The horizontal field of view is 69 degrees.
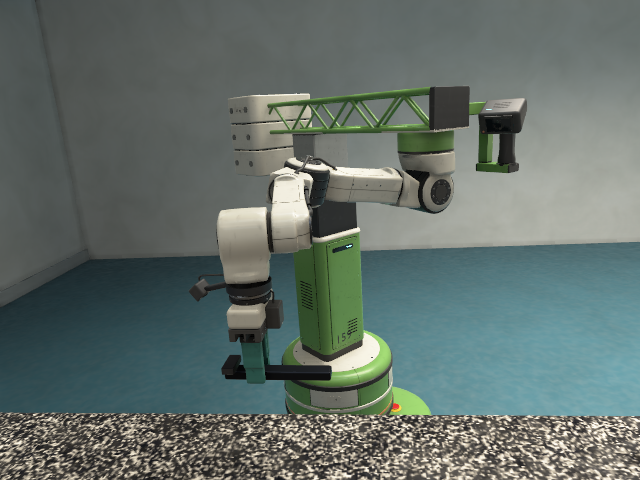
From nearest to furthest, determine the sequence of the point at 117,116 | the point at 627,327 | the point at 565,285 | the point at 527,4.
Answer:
the point at 627,327, the point at 565,285, the point at 527,4, the point at 117,116

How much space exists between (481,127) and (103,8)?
165.36 inches

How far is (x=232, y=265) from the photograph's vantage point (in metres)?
0.663

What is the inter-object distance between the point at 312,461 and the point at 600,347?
7.718ft

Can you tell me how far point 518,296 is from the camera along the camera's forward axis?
3.236 m

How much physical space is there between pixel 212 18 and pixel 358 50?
1.319 meters

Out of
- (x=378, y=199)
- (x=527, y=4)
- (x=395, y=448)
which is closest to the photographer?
(x=395, y=448)

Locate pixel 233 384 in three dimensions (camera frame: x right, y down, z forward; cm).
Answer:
(-44.6, 74.6, 238.9)

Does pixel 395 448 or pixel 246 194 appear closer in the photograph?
pixel 395 448

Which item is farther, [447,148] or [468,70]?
[468,70]

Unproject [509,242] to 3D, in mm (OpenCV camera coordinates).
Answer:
(1788, 24, 4367)

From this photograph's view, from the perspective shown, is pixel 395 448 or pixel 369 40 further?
pixel 369 40

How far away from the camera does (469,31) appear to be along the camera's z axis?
3.918 meters

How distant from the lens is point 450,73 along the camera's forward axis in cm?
402.0

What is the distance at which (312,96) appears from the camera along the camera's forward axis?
13.715ft

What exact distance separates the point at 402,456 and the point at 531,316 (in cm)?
249.4

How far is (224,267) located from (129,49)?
168.74 inches

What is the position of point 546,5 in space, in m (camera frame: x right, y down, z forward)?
(1.865, -1.931, 3.812)

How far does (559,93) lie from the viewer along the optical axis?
398.1 cm

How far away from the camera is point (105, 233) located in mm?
4734

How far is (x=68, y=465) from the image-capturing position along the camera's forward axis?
772mm

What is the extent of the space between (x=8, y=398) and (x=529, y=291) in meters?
3.271

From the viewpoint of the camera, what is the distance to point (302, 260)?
5.039 ft
